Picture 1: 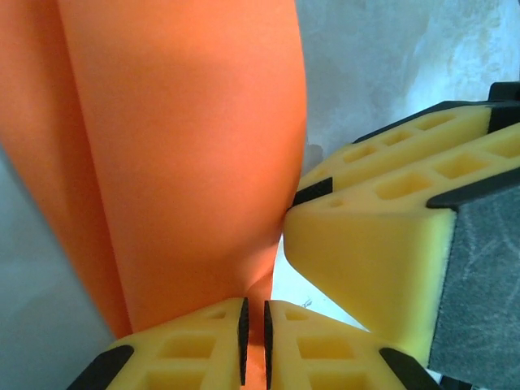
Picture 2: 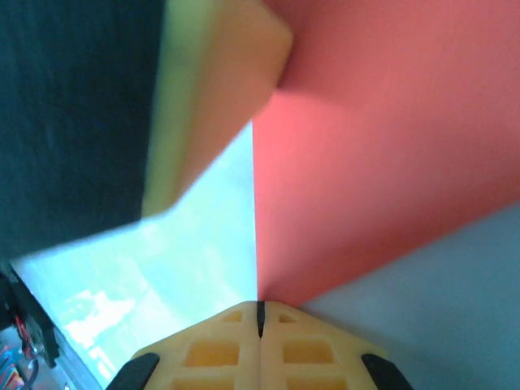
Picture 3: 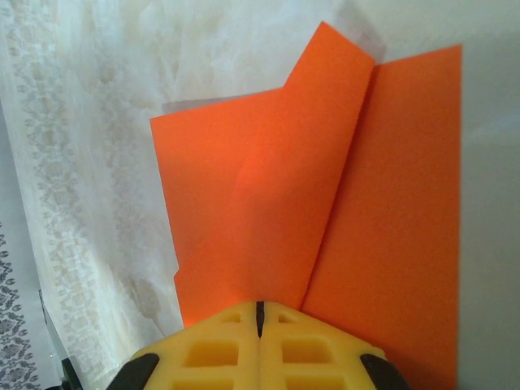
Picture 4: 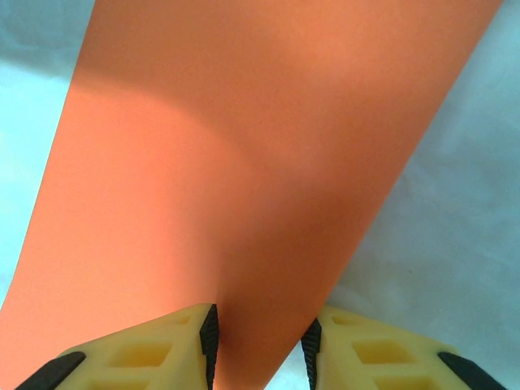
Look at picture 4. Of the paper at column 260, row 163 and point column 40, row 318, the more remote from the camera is point column 40, row 318.
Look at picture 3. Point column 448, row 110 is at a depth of 0.05 meters.
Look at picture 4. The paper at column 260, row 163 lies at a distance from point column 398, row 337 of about 0.05 meters.
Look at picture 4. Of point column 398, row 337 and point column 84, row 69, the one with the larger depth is point column 84, row 69.
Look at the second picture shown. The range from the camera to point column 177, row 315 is 0.13 meters.
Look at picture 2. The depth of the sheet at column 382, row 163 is 0.06 meters.
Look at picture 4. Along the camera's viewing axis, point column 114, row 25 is 0.09 meters out.
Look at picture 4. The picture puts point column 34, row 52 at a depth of 0.10 meters.
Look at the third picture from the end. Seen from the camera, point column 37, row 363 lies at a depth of 0.37 meters.
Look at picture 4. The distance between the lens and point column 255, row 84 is 0.08 meters.
